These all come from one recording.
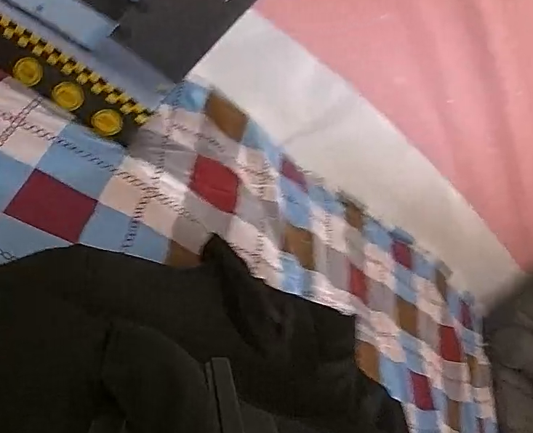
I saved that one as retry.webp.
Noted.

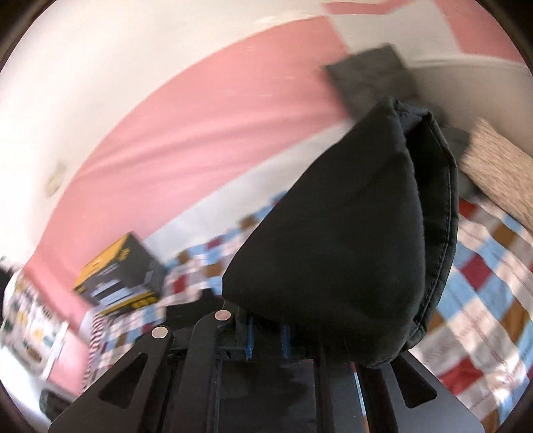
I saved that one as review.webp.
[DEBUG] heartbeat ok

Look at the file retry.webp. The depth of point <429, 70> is 67 centimetres.
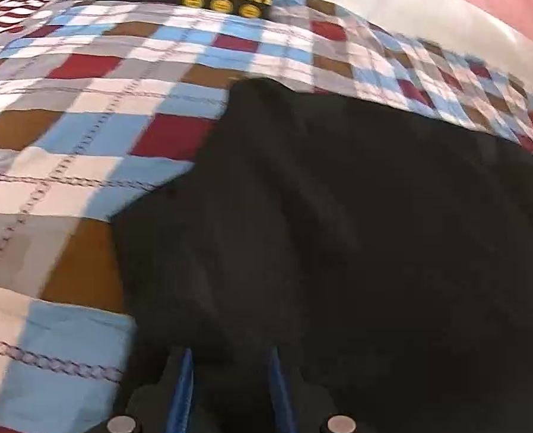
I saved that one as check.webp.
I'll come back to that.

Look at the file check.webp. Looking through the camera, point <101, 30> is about 46 centimetres away.
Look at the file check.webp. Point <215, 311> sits 15 centimetres from the camera.
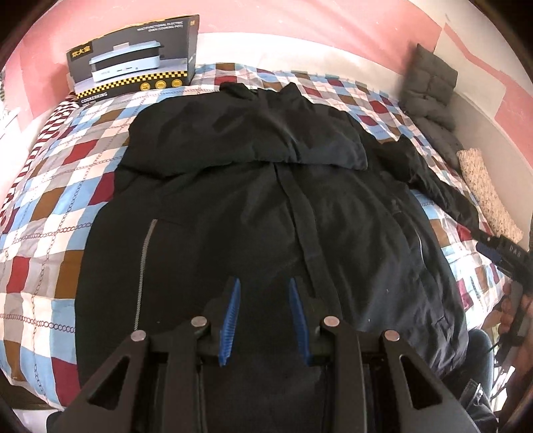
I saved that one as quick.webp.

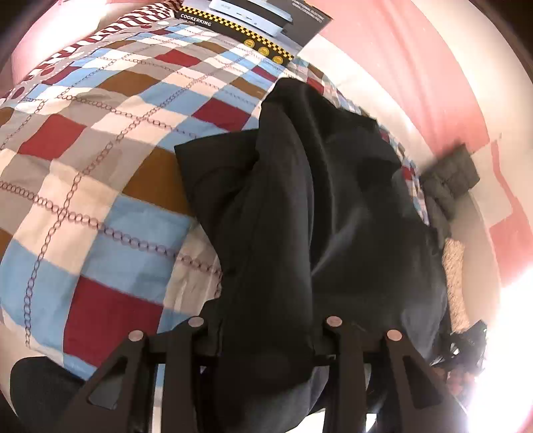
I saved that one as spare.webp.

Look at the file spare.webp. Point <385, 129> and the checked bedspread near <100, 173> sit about 110 centimetres from each other.
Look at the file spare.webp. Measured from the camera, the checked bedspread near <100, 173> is 13 centimetres away.
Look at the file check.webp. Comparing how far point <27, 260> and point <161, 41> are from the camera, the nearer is point <27, 260>.
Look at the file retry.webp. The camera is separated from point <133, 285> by 32 centimetres.
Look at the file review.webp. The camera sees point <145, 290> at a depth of 64 centimetres.
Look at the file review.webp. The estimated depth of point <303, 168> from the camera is 75 centimetres.
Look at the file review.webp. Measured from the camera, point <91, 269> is 61 centimetres away.
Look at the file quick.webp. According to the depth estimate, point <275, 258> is 19 centimetres from the camera.
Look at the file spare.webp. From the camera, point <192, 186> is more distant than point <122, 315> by 6 centimetres.
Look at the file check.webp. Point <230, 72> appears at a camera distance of 45 centimetres.
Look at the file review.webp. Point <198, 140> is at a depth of 65 centimetres.
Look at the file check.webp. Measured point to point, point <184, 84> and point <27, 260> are 27 centimetres apart.
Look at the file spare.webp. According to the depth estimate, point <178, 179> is 18 centimetres from the camera.
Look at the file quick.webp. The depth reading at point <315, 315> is 8 centimetres.
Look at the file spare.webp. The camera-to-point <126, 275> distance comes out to 12 centimetres.
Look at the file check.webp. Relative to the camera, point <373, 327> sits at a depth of 15 centimetres.
